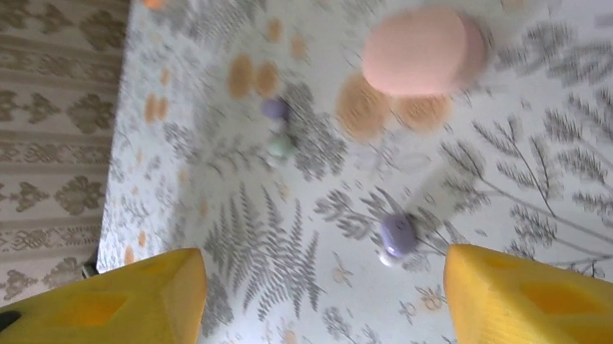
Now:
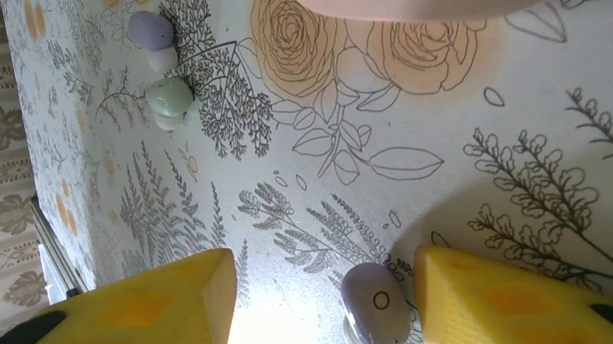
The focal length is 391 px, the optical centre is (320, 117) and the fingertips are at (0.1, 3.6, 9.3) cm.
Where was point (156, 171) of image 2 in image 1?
[250, 201]
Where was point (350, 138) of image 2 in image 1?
[387, 155]
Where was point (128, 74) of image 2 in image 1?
[241, 138]
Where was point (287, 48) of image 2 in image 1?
[357, 115]
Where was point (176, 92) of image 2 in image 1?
[286, 142]
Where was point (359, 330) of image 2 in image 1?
[390, 241]
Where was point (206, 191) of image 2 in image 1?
[290, 207]
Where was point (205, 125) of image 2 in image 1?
[298, 163]
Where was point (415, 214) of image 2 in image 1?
[417, 187]
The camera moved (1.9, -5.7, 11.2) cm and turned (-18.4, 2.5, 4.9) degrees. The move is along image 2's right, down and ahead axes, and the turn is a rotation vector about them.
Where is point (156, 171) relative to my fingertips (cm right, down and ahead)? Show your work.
In image 1: (250, 201)
Lens distortion: small
With the camera's turn undone = (250, 201) rotated by (18.4, -2.5, -4.9) degrees = (236, 81)
Disparity in y = 81 - 171 = -90 px
Pixels from centre = 81 - 117 = -36 px
Depth = (focal length * move down - pixels from centre * move ahead) / disparity = (391 * (-5.7) - (-36) * 11.2) / (-90) = (-2228.7 - (-403.2)) / (-90) = -1825.5 / (-90) = 20.3 cm
Right of the camera = (x - centre x) * depth / focal length = (156 - 320) * 20.3 / 391 = -8.5 cm
Down from the camera = (y - centre y) * depth / focal length = (171 - 117) * 20.3 / 391 = 2.8 cm
From the fingertips = (right, down, depth) - fingertips = (-8.5, 2.8, 20.3) - (0.1, 3.6, 9.3) = (-8.6, -0.8, 11.0) cm
Between the fingers? no
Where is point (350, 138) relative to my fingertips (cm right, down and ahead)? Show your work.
In image 1: (387, 155)
Lens distortion: small
With the camera's turn undone = (387, 155) rotated by (18.4, -2.5, -4.9) degrees = (368, 23)
Disparity in y = 23 - 138 = -115 px
Pixels from centre = 23 - 117 = -94 px
Depth = (focal length * move down - pixels from centre * move ahead) / disparity = (391 * (-5.7) - (-94) * 11.2) / (-115) = (-2228.7 - (-1052.8)) / (-115) = -1175.9 / (-115) = 10.2 cm
Right of the camera = (x - centre x) * depth / focal length = (350 - 320) * 10.2 / 391 = 0.8 cm
Down from the camera = (y - centre y) * depth / focal length = (138 - 117) * 10.2 / 391 = 0.5 cm
From the fingertips = (right, down, depth) - fingertips = (0.8, 0.5, 10.2) - (0.1, 3.6, 9.3) = (0.7, -3.1, 0.9) cm
Between the fingers? no
